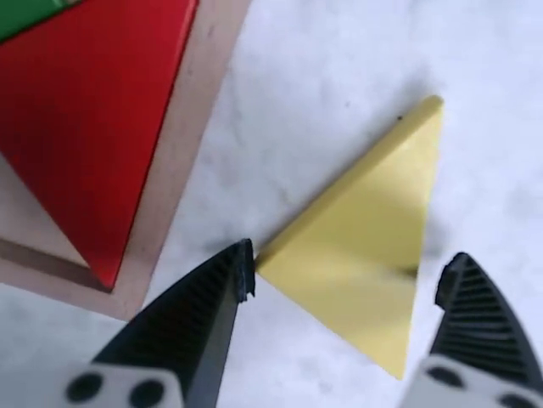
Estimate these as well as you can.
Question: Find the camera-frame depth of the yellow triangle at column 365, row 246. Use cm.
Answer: 11

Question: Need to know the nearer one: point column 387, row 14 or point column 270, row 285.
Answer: point column 387, row 14

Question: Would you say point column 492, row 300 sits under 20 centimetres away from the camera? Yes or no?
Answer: Yes

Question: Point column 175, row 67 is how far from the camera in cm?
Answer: 9

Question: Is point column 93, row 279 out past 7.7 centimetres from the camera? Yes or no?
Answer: Yes

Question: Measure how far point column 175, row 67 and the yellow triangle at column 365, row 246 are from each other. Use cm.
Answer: 7

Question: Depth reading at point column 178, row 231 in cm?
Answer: 12

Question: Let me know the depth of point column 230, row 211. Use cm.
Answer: 12

